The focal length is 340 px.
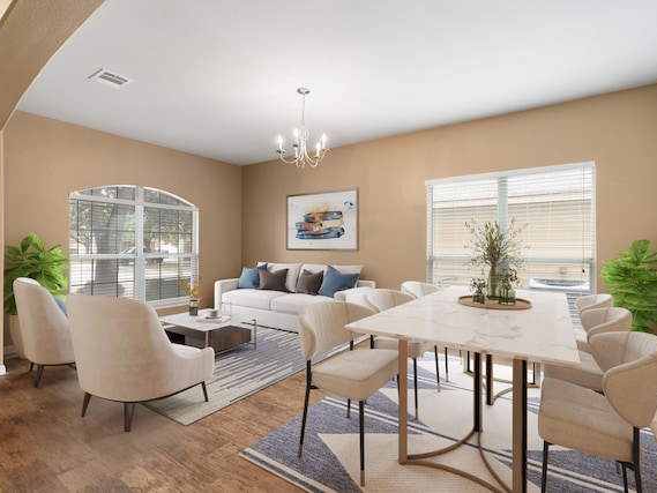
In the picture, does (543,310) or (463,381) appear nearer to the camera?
(543,310)

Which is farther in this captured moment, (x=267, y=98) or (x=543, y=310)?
(x=267, y=98)

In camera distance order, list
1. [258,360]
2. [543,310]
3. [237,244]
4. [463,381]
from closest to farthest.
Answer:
[543,310]
[463,381]
[258,360]
[237,244]

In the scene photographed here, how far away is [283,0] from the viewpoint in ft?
7.53

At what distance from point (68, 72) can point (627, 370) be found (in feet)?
15.2

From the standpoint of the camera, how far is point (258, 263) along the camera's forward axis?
6666 mm

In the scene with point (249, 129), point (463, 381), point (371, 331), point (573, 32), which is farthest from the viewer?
point (249, 129)

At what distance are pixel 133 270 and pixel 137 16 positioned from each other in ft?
13.0

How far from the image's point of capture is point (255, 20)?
8.19 ft

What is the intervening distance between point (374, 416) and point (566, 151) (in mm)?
3588

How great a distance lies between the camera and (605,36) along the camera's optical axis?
2.59 meters

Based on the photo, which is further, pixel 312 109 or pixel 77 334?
pixel 312 109

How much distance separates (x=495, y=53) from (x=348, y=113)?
181 cm

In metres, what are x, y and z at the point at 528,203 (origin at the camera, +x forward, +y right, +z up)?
(4.12, 2.47, 0.53)

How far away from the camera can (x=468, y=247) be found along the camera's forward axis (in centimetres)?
452

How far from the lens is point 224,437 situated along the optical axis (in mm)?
2313

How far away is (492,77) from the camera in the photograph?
10.8 ft

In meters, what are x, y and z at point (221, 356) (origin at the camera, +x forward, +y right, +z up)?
(3.90, -1.20, -1.24)

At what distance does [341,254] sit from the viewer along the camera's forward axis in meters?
5.70

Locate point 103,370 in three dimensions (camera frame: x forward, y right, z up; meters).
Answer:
(2.39, -1.53, -0.84)

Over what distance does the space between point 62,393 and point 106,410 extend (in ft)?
2.12

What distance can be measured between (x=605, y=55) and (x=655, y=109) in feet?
3.42

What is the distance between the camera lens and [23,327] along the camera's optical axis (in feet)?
10.6
